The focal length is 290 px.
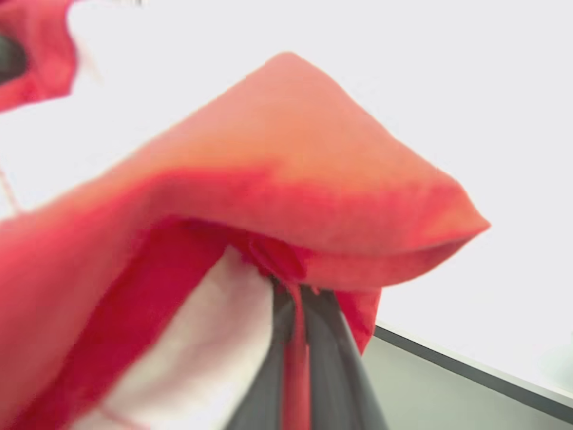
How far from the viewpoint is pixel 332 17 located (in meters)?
0.58

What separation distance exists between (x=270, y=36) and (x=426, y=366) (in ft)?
2.73

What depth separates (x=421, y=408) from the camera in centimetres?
54.9

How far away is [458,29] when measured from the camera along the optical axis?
45.4 centimetres

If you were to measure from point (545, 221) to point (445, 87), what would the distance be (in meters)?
0.28

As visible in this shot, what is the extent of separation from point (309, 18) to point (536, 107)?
0.44m

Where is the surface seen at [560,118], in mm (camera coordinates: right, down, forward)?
(399, -142, 404)

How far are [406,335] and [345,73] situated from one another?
62.8cm

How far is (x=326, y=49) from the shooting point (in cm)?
60.6

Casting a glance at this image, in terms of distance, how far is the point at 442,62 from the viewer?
1.580 feet

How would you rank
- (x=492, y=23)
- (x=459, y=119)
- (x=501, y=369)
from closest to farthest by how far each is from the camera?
(x=492, y=23)
(x=459, y=119)
(x=501, y=369)

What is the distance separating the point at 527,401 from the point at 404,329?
28.0 centimetres

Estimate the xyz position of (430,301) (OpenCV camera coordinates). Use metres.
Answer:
(0.327, 0.199, 0.639)

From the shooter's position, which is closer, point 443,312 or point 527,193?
point 527,193

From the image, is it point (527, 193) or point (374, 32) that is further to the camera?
point (374, 32)

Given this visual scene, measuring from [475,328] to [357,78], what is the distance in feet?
1.90

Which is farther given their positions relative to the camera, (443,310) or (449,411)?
(443,310)

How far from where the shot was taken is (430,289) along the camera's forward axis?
2.064 feet

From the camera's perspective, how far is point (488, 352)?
1.912ft

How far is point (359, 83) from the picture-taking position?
0.58 m

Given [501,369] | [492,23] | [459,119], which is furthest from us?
[501,369]

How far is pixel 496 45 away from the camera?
428 millimetres

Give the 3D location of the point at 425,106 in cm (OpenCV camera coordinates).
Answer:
(24.5, -19.3, 52.0)
